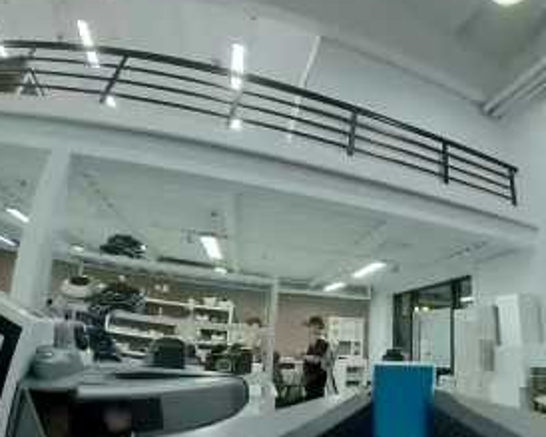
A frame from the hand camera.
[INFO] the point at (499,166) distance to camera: 11.3 ft.
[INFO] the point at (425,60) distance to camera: 12.4 ft.
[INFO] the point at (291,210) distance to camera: 12.0 ft.
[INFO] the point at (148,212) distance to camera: 14.5 ft.
